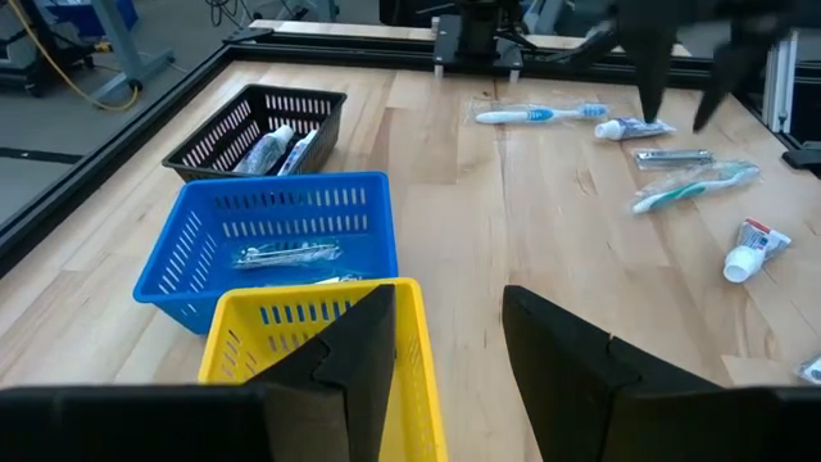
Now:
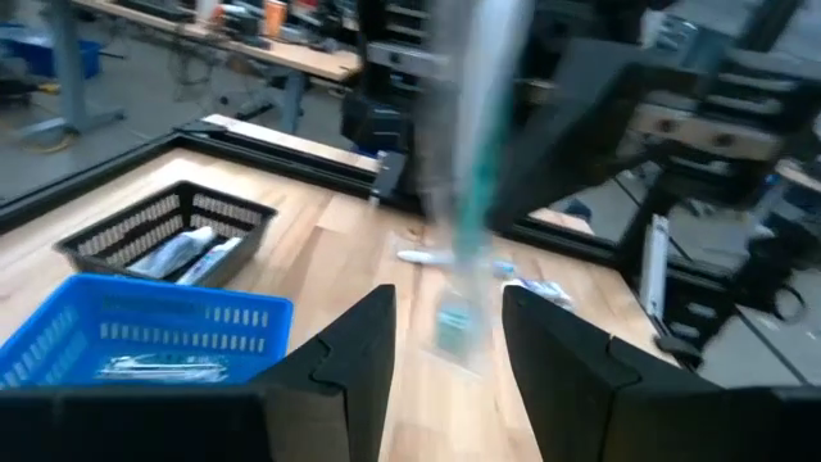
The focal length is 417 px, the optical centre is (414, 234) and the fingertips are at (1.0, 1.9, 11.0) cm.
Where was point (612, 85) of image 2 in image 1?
out of view
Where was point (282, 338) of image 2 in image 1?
[385, 212]
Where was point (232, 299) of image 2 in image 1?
[329, 181]
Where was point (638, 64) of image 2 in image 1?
out of view
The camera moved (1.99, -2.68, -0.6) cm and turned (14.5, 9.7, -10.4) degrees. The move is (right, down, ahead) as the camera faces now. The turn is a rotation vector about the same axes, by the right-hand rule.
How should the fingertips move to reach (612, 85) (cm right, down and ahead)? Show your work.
In image 1: out of view, so can't triangulate
Estimated depth ≈ 14.9 cm
Right of the camera = (x − centre x) × depth ÷ focal length = (612 − 414) × 14.9 ÷ 417 = 7.1 cm
Down from the camera = (y − centre y) × depth ÷ focal length = (85 − 234) × 14.9 ÷ 417 = -5.3 cm
Offset = (right, down, depth) − fingertips = (7.1, -5.3, 14.9) − (1.0, 1.9, 11.0) = (6.1, -7.2, 3.9) cm
Is that point where the fingertips would close? no
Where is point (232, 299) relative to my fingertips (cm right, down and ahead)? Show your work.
In image 1: (329, 181)
Lens distortion: small
Without the rotation = (329, 181) rotated by (-14.5, -9.7, 10.4) degrees = (255, 265)
Shift in y = 265 − 299 = -34 px
Pixels from centre = 265 − 234 = 31 px
Depth = (focal length × move down − pixels from centre × move ahead) ÷ shift = (417 × (-2.68) − 31 × (-0.6)) ÷ (-34) = (-1117.56 − (-18.6)) ÷ (-34) = -1098.96 ÷ (-34) = 32.3 cm
Right of the camera = (x − centre x) × depth ÷ focal length = (232 − 414) × 32.3 ÷ 417 = -14.1 cm
Down from the camera = (y − centre y) × depth ÷ focal length = (299 − 234) × 32.3 ÷ 417 = 5.0 cm
Offset = (right, down, depth) − fingertips = (-14.1, 5.0, 32.3) − (1.0, 1.9, 11.0) = (-15.1, 3.1, 21.3) cm
Is that point where the fingertips would close? no
